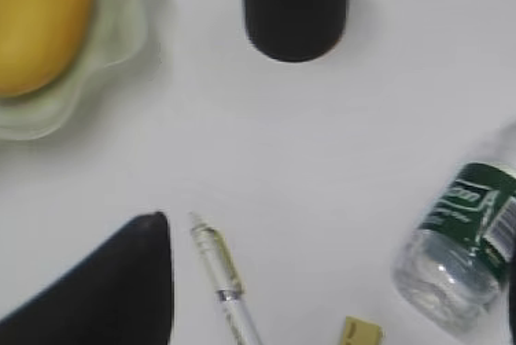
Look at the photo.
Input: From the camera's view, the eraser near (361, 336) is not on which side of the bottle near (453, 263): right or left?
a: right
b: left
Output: a: right
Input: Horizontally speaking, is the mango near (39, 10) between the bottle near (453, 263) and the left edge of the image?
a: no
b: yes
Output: b: yes
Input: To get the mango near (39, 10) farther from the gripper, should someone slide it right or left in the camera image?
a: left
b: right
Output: a: left
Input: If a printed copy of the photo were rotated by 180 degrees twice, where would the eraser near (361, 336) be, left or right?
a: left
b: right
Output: b: right
